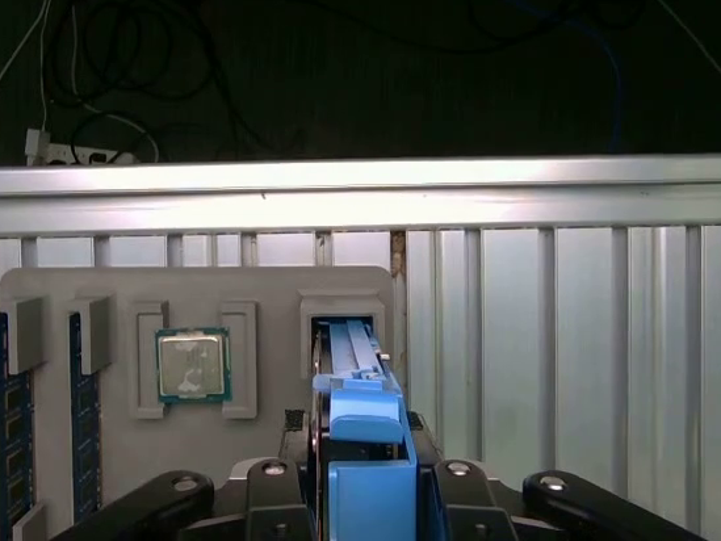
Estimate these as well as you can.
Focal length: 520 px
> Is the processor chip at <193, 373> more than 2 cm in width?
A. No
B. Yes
B. Yes
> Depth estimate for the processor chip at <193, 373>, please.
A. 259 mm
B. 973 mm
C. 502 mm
A. 259 mm
